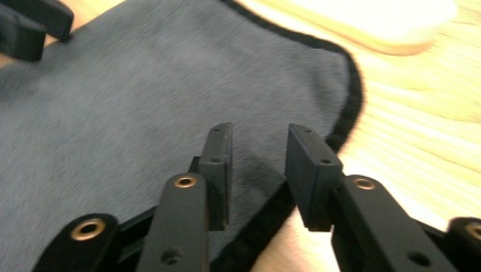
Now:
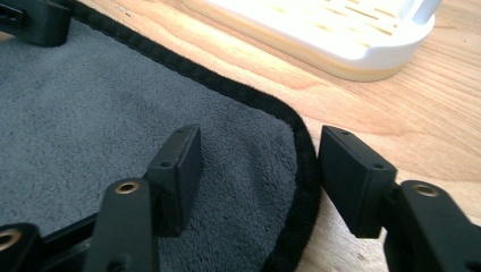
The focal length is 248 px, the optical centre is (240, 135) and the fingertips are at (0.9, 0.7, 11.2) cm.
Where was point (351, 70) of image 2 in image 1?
[385, 44]
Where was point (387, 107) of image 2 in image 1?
[414, 72]
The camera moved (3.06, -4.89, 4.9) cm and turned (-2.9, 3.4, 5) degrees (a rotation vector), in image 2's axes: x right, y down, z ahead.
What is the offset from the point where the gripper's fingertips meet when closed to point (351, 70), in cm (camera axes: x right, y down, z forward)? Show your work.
Match in image 1: (385, 44)
Lens distortion: small
Without the rotation = (385, 44) rotated by (2.9, -3.4, -5) degrees = (360, 21)
Disparity in y = 21 - 70 = -49 px
Pixels from centre = 21 - 135 = -114 px
Depth = (focal length × move down - pixels from centre × move ahead) / disparity = (248 × (-4.89) - (-114) × 4.9) / (-49) = (-1212.72 - (-558.6)) / (-49) = -654.12 / (-49) = 13.3 cm
Right of the camera = (x - centre x) × depth / focal length = (351 - 240) × 13.3 / 248 = 6.0 cm
Down from the camera = (y - centre y) × depth / focal length = (70 - 135) × 13.3 / 248 = -3.5 cm
From the fingertips = (right, down, depth) - fingertips = (6.0, -3.5, 13.3) - (0.9, 0.7, 11.2) = (5.1, -4.2, 2.1) cm
Between the fingers? no
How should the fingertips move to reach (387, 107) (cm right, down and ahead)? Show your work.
Match in image 1: (414, 72)
Lens distortion: small
Without the rotation = (414, 72) rotated by (2.9, -3.4, -5) degrees = (389, 47)
Disparity in y = 47 - 107 = -60 px
Pixels from centre = 47 - 135 = -88 px
Depth = (focal length × move down - pixels from centre × move ahead) / disparity = (248 × (-4.89) - (-88) × 4.9) / (-60) = (-1212.72 - (-431.2)) / (-60) = -781.52 / (-60) = 13.0 cm
Right of the camera = (x - centre x) × depth / focal length = (387 - 240) × 13.0 / 248 = 7.7 cm
Down from the camera = (y - centre y) × depth / focal length = (107 - 135) × 13.0 / 248 = -1.5 cm
From the fingertips = (right, down, depth) - fingertips = (7.7, -1.5, 13.0) - (0.9, 0.7, 11.2) = (6.8, -2.2, 1.8) cm
Between the fingers? no
